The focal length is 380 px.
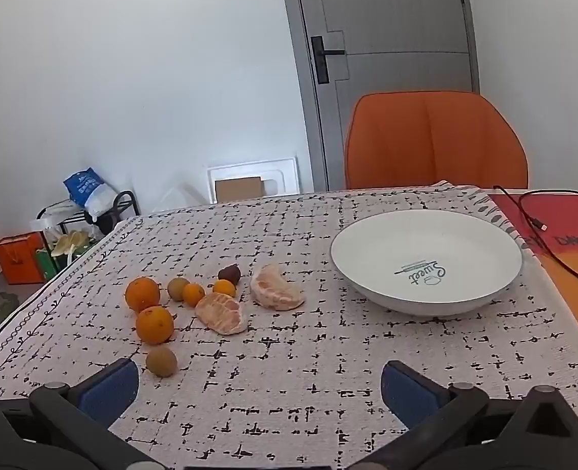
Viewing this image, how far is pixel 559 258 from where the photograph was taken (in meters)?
0.393

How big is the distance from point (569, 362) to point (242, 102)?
1792mm

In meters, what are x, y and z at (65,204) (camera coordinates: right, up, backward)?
(-1.307, 0.209, -1.964)

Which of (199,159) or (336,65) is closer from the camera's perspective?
(336,65)

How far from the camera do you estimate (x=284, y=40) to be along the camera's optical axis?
1646 millimetres

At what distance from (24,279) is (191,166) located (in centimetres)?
150.9

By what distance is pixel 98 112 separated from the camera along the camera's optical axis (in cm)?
186.8

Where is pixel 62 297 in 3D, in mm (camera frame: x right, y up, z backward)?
(-312, -81, -452)

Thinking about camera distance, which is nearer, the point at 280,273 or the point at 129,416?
the point at 129,416

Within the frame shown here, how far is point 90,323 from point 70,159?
6.629 feet

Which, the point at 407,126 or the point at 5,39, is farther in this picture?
the point at 5,39

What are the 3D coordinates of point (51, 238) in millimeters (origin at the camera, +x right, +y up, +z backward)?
(-1455, 9, -2008)

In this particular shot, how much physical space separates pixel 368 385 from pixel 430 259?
19.8 cm

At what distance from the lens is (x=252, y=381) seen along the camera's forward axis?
28.5cm

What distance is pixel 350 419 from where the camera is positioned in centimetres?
23.9

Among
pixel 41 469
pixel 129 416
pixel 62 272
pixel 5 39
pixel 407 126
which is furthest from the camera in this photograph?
pixel 5 39

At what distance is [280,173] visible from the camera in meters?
1.899

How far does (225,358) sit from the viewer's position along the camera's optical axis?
1.033 feet

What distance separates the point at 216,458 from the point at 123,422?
8.8 cm

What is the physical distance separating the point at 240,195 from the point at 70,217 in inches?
40.82

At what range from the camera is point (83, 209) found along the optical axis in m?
1.962

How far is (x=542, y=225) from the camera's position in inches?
18.23

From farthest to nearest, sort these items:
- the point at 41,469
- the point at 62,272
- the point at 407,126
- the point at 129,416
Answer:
the point at 407,126 > the point at 62,272 > the point at 129,416 > the point at 41,469
